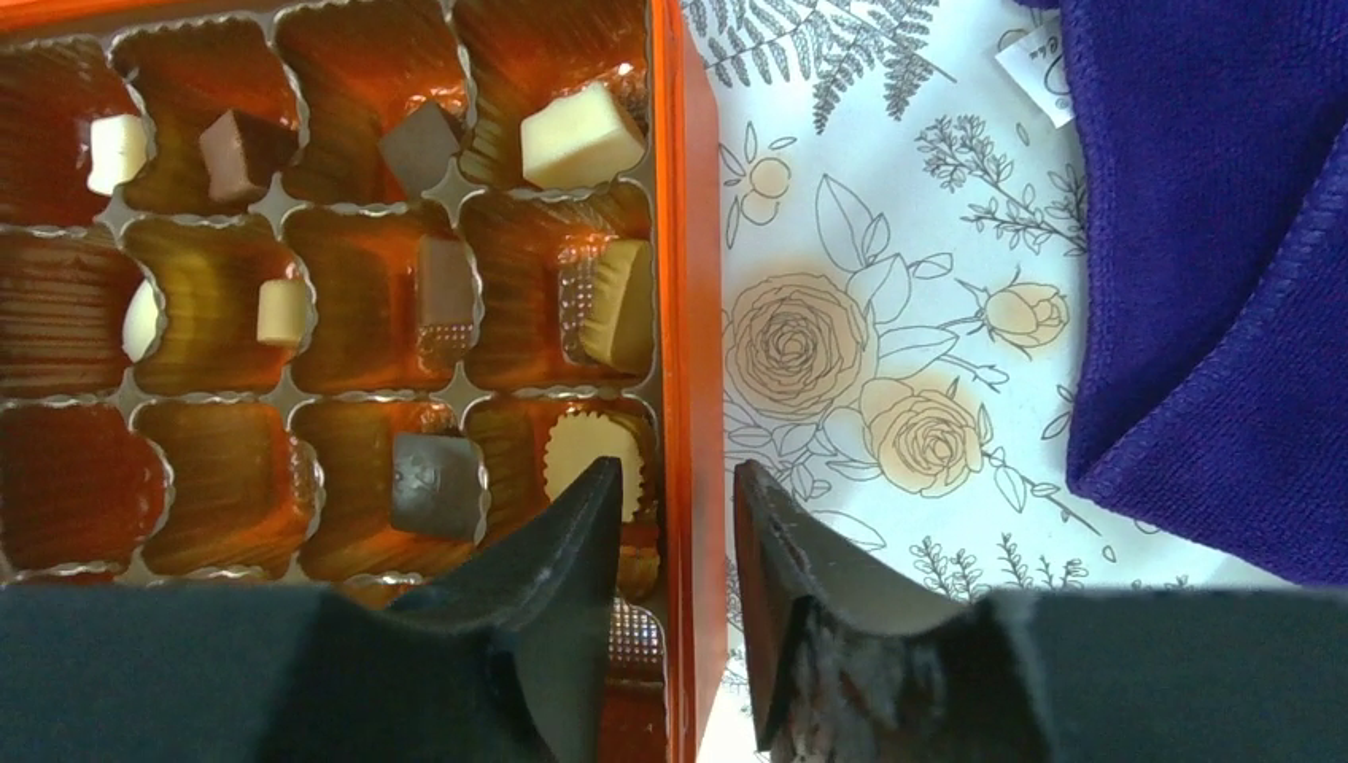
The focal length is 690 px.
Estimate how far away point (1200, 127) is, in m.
0.147
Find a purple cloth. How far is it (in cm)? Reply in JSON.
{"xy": [1205, 78], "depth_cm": 14.2}
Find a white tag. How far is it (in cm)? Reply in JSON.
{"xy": [1032, 59], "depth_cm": 16.2}
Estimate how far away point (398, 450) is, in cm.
17.3
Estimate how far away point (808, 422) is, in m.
0.180
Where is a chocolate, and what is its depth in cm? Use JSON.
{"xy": [250, 147], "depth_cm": 16.4}
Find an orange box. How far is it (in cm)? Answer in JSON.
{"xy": [329, 75], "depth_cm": 16.0}
